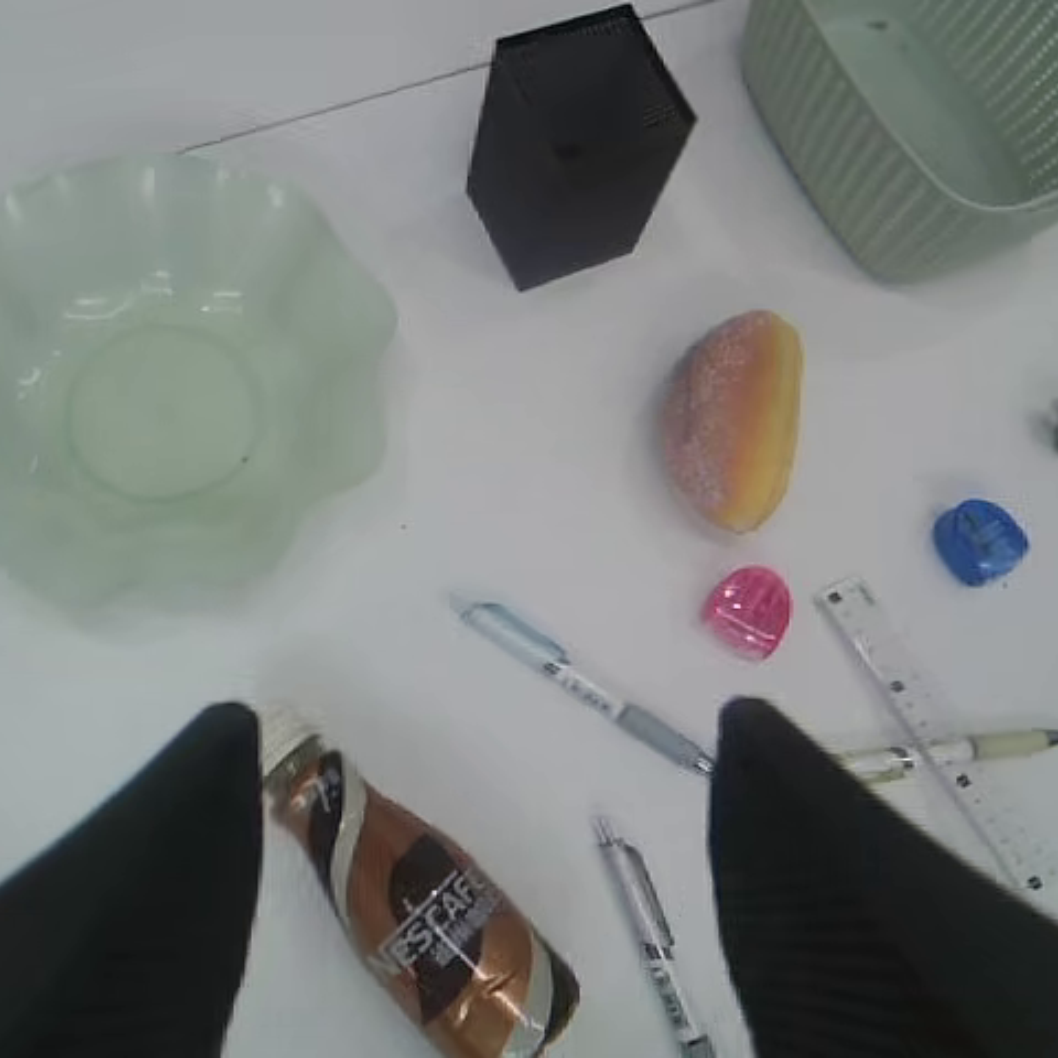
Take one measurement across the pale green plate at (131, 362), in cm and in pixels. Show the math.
Physical size ≈ 20.5 cm
Opposite edges: (119, 159), (171, 590)
Size in pixels = √((171 − 119)² + (590 − 159)²) = 434 px
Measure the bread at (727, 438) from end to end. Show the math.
Physical size ≈ 10.4 cm
Opposite edges: (719, 526), (740, 315)
Size in pixels = √((740 − 719)² + (526 − 315)²) = 212 px
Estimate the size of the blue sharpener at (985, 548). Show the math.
Physical size ≈ 4.0 cm
Opposite edges: (958, 507), (1004, 577)
Size in pixels = √((1004 − 958)² + (577 − 507)²) = 84 px
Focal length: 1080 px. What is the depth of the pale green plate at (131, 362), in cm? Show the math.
Distance = focal length × physical size ÷ size in pixels = 1080 × 20.5 ÷ 434 = 51.0 cm
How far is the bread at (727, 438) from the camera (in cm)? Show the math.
Distance = focal length × physical size ÷ size in pixels = 1080 × 10.4 ÷ 212 = 53.0 cm
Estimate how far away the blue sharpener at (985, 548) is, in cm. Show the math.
Distance = focal length × physical size ÷ size in pixels = 1080 × 4.0 ÷ 84 = 51.4 cm
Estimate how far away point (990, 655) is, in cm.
53.9
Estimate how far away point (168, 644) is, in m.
0.49
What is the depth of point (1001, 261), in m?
0.62
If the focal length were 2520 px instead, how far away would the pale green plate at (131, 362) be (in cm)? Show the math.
Distance = focal length × physical size ÷ size in pixels = 2520 × 20.5 ÷ 434 = 119.0 cm
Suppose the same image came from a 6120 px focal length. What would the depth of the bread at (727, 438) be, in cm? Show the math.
Distance = focal length × physical size ÷ size in pixels = 6120 × 10.4 ÷ 212 = 300.2 cm
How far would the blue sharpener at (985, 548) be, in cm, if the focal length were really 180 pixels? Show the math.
Distance = focal length × physical size ÷ size in pixels = 180 × 4.0 ÷ 84 = 8.6 cm
